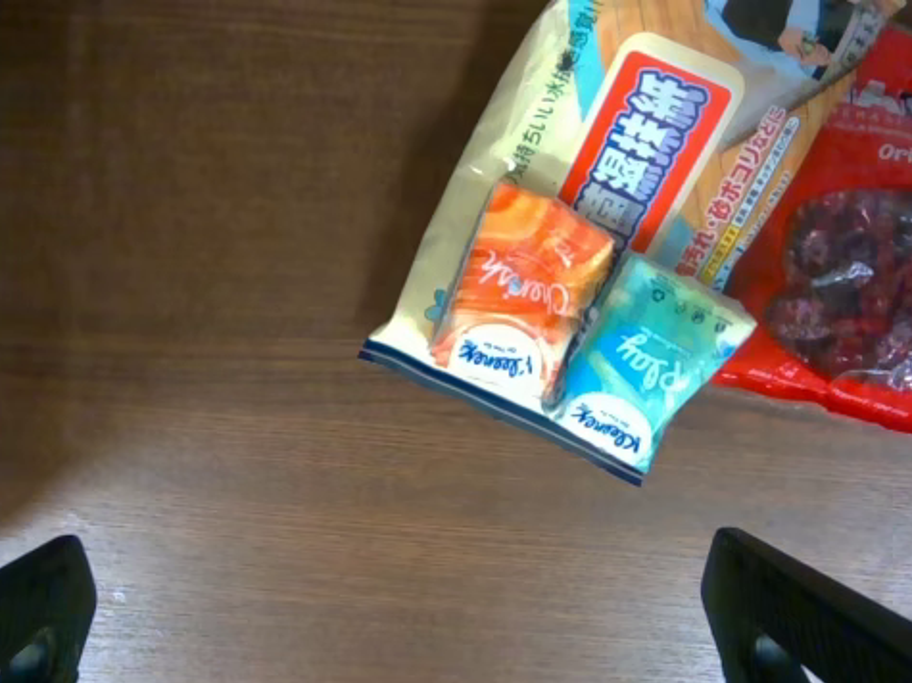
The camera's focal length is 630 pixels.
Is the orange sachet within a radius of 7 cm around the gripper fingertips? Yes or no?
no
Measure the sideways offset of the packet at (864, 271) from the jaws. (Unit: centimetres)
18.2 cm right
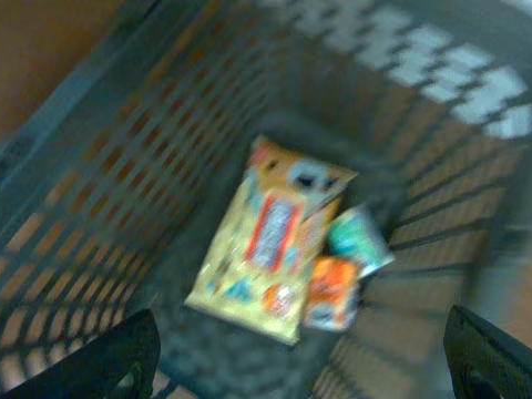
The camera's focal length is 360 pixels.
Is the teal packet within a radius of 20 cm around the gripper fingertips? Yes or no?
no
Measure the sideways offset of the yellow pack at (251, 287) from the jaws. (Unit: centimetres)
6.0 cm left
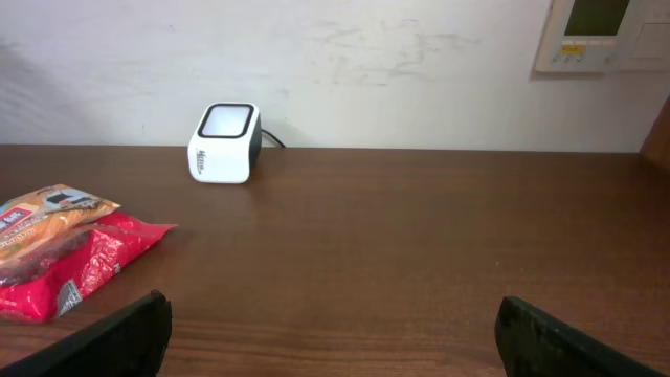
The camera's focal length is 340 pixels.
Is the yellow printed snack bag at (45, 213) within a radius of 30 cm around the gripper fingertips? Yes or no?
no
